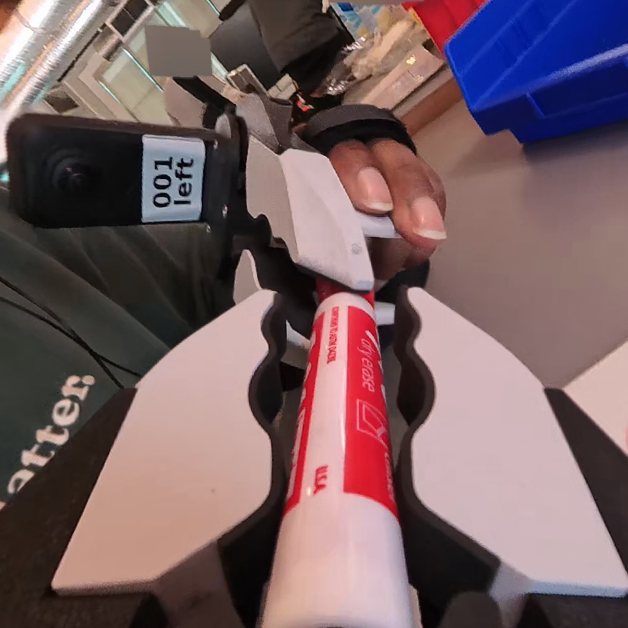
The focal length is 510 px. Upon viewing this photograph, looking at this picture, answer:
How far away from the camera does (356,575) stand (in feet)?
0.197

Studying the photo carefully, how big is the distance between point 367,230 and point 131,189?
0.124 metres

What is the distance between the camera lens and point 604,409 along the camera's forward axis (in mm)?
191

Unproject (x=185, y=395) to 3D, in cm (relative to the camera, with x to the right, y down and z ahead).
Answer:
(-2.3, 1.5, 9.3)

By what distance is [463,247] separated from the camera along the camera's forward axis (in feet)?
1.214

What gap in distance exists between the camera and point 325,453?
76 millimetres

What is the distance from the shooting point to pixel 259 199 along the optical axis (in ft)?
0.600

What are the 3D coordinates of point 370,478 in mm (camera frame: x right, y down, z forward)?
(8, 24, 73)

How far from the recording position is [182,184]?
0.250m

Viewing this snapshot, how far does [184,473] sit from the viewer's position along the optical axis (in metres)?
0.077

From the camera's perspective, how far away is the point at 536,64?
1.398ft

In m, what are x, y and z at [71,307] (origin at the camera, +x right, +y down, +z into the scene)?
(-0.149, -0.004, 0.325)

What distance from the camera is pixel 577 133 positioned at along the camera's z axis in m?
0.376
